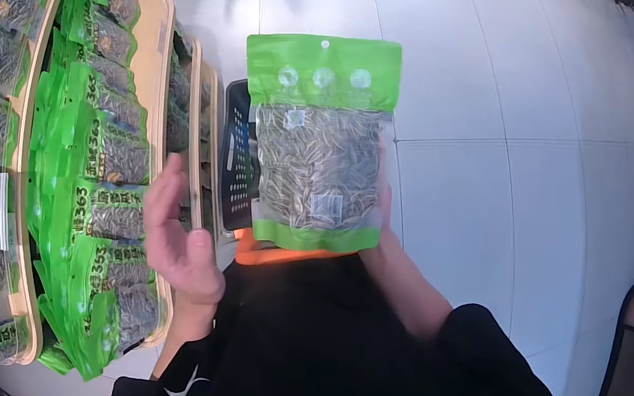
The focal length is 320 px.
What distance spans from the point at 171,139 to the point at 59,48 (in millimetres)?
470

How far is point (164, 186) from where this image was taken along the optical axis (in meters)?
0.23

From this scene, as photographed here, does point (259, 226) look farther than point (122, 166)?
No

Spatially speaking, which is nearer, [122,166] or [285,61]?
[285,61]

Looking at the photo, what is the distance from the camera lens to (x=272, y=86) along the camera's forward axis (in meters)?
0.36

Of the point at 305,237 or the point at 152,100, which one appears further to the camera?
the point at 152,100

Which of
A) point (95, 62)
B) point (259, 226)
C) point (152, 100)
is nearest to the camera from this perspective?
point (259, 226)

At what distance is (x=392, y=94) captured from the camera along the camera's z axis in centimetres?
35.0

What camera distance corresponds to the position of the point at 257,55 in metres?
0.34

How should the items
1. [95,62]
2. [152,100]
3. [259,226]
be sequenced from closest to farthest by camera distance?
[259,226], [95,62], [152,100]

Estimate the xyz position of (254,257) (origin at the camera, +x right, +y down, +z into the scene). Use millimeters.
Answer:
(-108, 103, 545)

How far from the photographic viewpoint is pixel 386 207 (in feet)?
1.26

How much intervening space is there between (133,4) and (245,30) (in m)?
0.83

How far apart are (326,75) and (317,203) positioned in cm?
14.6

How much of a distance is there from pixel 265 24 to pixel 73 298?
148.3 centimetres

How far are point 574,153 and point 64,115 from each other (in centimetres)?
232.4

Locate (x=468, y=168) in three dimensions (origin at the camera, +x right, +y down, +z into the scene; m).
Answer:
(0.756, -0.140, 1.478)

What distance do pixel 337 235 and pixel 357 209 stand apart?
0.04 meters

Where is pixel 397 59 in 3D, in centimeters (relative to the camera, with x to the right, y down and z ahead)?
(9.4, -15.9, 34.1)

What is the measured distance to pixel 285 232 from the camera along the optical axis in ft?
1.19

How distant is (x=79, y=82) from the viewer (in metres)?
0.51

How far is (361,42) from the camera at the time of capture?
34.2 cm

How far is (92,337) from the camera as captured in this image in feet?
1.59
